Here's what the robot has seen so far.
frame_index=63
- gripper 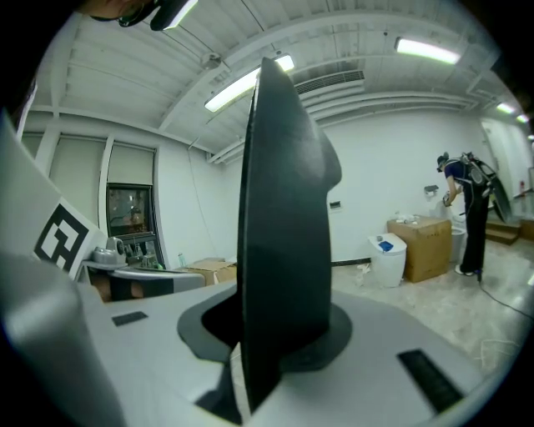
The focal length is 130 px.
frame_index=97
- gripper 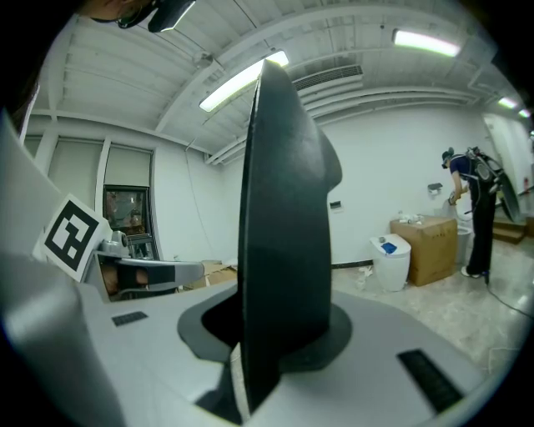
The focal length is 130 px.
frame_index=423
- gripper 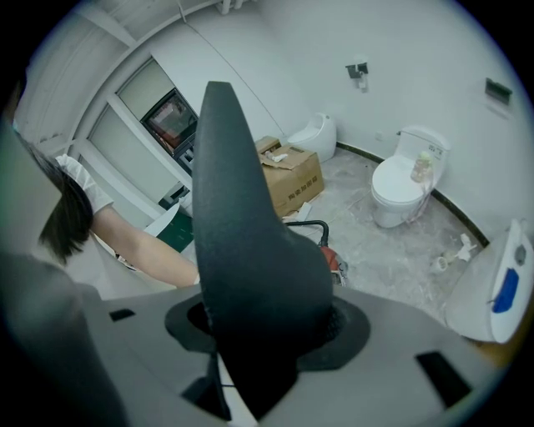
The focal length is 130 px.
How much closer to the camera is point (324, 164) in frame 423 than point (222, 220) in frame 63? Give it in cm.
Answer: 108 cm
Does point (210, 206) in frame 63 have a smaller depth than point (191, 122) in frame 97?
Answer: no
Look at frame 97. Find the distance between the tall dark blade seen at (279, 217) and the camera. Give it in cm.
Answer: 6 cm
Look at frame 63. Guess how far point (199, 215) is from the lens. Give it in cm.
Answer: 217 cm
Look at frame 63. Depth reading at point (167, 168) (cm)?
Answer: 170 cm
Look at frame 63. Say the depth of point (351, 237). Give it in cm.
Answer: 181 cm
